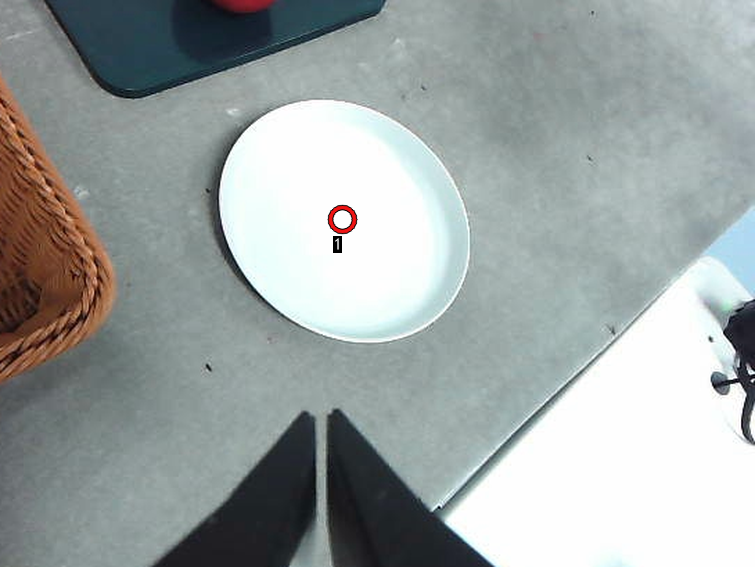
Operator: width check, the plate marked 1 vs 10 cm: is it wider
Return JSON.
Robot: {"answer": true}
